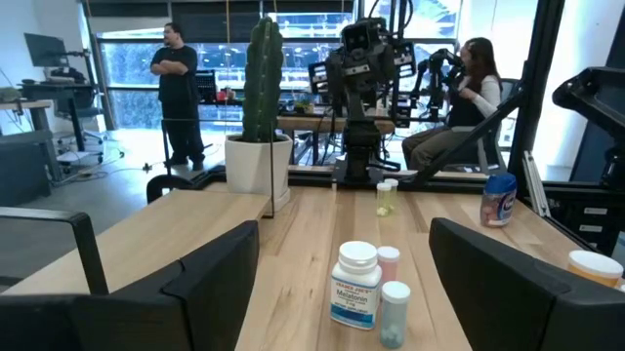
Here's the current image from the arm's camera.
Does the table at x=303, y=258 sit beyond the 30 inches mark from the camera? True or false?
False.
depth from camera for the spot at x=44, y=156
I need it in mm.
3032 millimetres.
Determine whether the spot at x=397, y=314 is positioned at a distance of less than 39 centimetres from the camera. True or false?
True.
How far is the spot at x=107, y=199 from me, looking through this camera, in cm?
292.7 centimetres.
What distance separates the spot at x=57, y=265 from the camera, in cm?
36.7 centimetres.
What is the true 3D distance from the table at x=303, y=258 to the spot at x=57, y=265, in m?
0.303 metres.
